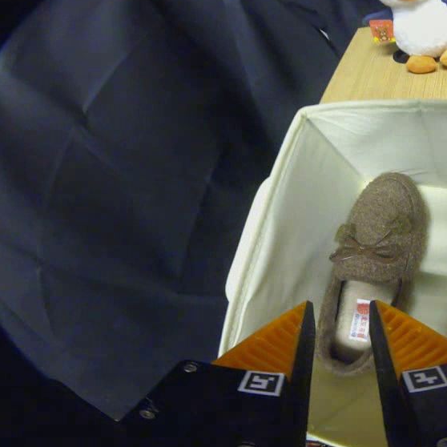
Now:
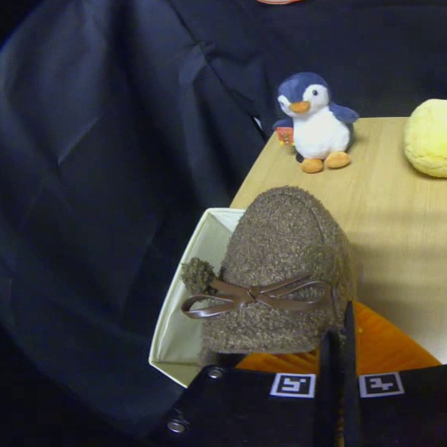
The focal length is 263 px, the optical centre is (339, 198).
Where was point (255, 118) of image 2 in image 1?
[321, 30]
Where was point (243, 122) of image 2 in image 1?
[308, 35]
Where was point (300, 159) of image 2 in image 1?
[402, 58]
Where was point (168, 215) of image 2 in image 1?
[231, 146]
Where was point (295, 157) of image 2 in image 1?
[394, 57]
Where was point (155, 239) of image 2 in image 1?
[217, 176]
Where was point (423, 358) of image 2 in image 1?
on the gripper
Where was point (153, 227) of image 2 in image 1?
[213, 162]
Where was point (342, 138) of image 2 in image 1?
out of view
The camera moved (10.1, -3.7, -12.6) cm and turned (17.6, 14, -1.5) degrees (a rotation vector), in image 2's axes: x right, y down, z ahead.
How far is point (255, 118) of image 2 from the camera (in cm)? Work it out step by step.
Same point in image 1: (321, 30)
Lens distortion: too large to triangulate
Estimated depth: about 94.3 cm
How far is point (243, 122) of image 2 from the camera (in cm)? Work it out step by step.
Same point in image 1: (308, 35)
Lens distortion: too large to triangulate
Estimated depth: about 90.8 cm
